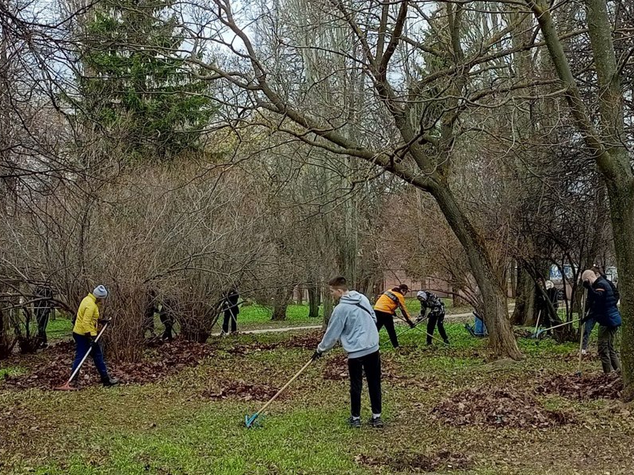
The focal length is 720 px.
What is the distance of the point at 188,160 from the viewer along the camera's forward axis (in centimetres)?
1998

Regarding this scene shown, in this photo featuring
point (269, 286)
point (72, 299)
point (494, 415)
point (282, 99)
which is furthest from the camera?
point (269, 286)

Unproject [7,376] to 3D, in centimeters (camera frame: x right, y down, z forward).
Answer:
(-546, 245, 1270)

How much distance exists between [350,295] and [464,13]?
790 cm

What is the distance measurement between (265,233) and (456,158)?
5.43 metres

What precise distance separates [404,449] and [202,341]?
1174 centimetres

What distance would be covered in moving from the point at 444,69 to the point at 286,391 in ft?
20.1

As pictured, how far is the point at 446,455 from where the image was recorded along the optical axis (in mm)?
6690

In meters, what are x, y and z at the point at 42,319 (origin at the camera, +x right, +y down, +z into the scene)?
(-6.30, 1.88, 16.53)

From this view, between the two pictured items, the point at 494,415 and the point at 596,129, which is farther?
the point at 596,129

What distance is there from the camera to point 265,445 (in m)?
7.37

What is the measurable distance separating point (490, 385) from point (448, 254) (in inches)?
277

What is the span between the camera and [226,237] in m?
17.2

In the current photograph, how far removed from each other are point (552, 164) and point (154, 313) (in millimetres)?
10439

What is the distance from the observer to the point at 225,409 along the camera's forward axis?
9.54m

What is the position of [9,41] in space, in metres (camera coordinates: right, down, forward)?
(-2.61, -1.66, 6.10)

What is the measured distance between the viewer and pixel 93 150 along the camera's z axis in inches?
531

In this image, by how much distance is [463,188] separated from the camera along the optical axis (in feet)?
61.3

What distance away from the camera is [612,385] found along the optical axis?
9.26 meters

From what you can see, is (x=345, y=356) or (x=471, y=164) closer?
(x=345, y=356)

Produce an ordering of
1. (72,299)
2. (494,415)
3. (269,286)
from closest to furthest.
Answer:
(494,415), (72,299), (269,286)

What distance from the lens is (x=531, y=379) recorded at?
36.1 ft
